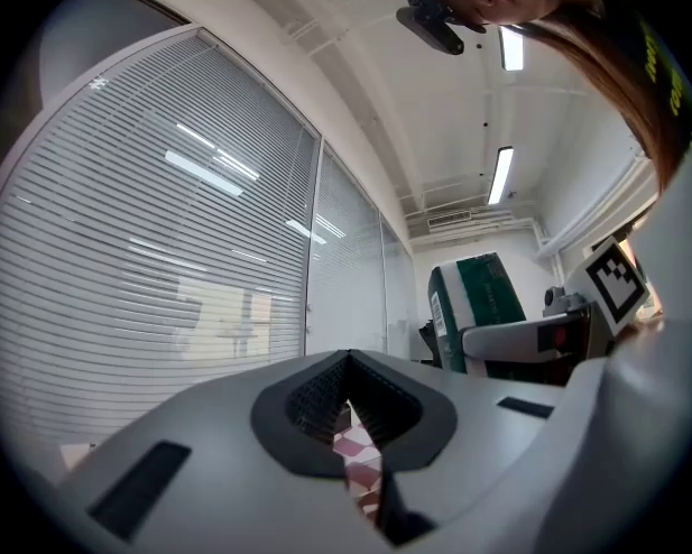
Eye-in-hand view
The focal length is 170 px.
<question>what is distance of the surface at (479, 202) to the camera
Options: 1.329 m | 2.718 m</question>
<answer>2.718 m</answer>
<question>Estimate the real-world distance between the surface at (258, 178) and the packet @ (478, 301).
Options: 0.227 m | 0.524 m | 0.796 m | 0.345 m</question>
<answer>0.796 m</answer>
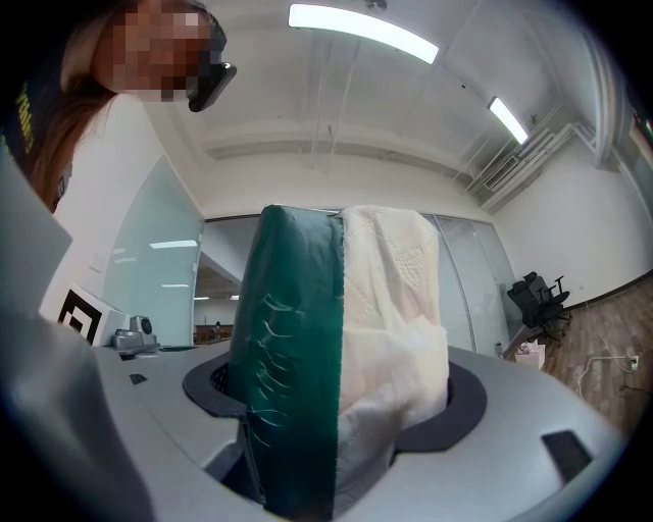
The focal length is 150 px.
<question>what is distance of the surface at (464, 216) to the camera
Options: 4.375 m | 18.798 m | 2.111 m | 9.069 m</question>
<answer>2.111 m</answer>
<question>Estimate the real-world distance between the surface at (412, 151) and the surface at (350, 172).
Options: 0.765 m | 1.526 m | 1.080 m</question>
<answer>1.080 m</answer>
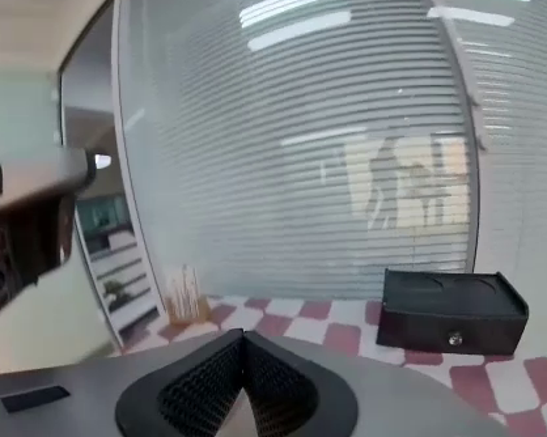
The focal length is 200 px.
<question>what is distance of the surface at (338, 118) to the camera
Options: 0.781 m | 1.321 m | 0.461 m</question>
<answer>0.461 m</answer>
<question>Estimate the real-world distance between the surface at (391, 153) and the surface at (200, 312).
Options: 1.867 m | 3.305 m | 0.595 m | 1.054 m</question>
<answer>0.595 m</answer>
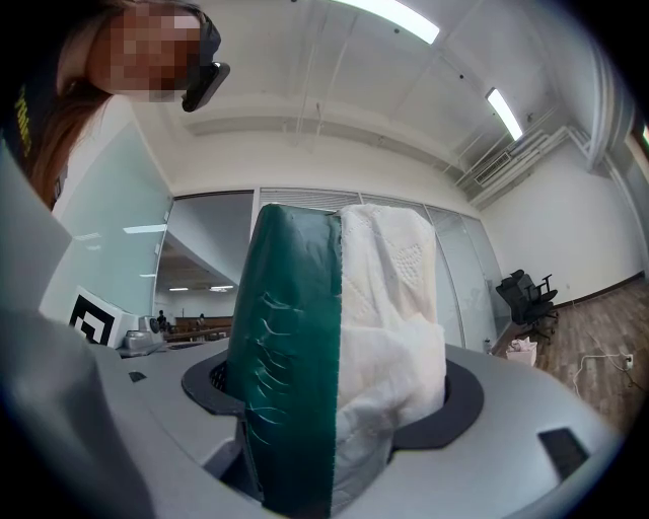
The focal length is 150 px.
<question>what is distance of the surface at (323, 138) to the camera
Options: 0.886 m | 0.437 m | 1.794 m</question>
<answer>1.794 m</answer>
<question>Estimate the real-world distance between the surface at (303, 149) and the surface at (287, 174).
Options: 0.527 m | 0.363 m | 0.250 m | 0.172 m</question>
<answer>0.527 m</answer>
